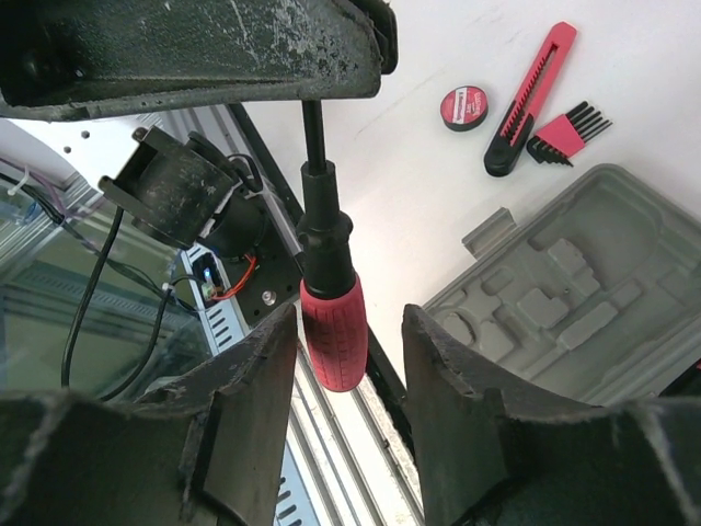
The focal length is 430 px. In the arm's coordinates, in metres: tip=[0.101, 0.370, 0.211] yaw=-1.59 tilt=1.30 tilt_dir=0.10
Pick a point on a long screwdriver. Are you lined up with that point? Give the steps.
Long screwdriver: pixel (332, 329)
Going straight down, the gripper lands at: (348, 311)
Error right in the image ~ -0.001 m
Error up in the image ~ -0.008 m
Image right, in the arm's axes = (cos(yaw), sin(yaw)) = (cos(-1.59), sin(-1.59)) = (-0.019, -1.000)
Image up, in the arm's axes = (-sin(yaw), cos(yaw)) = (1.000, -0.019)
Move = error right * image right + error up * image up = -0.001 * (-0.019, -1.000) + (-0.008) * (1.000, -0.019) = (-0.008, 0.001) m
Target = tip + move = (0.101, 0.370) + (-0.008, 0.001) = (0.093, 0.371) m
Distance to move = sqrt((-0.008)**2 + 0.001**2) = 0.008 m
Lined up (within 0.02 m)? 0.008 < 0.02, so yes
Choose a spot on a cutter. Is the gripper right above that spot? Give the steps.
Cutter: pixel (531, 99)
Going straight down, the gripper lands at: (348, 311)
Error right in the image ~ 0.086 m
Error up in the image ~ 0.229 m
Image right, in the arm's axes = (cos(yaw), sin(yaw)) = (cos(-1.59), sin(-1.59)) = (-0.019, -1.000)
Image up, in the arm's axes = (-sin(yaw), cos(yaw)) = (1.000, -0.019)
Move = error right * image right + error up * image up = 0.086 * (-0.019, -1.000) + 0.229 * (1.000, -0.019) = (0.227, -0.090) m
Target = tip + move = (0.101, 0.370) + (0.227, -0.090) = (0.328, 0.280) m
Distance to move = sqrt(0.227**2 + (-0.090)**2) = 0.244 m
Lined up (within 0.02 m)? 0.244 >= 0.02, so no
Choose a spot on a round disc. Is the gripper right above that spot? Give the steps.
Round disc: pixel (464, 107)
Going straight down, the gripper lands at: (348, 311)
Error right in the image ~ 0.029 m
Error up in the image ~ 0.237 m
Image right, in the arm's axes = (cos(yaw), sin(yaw)) = (cos(-1.59), sin(-1.59)) = (-0.019, -1.000)
Image up, in the arm's axes = (-sin(yaw), cos(yaw)) = (1.000, -0.019)
Move = error right * image right + error up * image up = 0.029 * (-0.019, -1.000) + 0.237 * (1.000, -0.019) = (0.236, -0.034) m
Target = tip + move = (0.101, 0.370) + (0.236, -0.034) = (0.337, 0.336) m
Distance to move = sqrt(0.236**2 + (-0.034)**2) = 0.238 m
Lined up (within 0.02 m)? 0.238 >= 0.02, so no
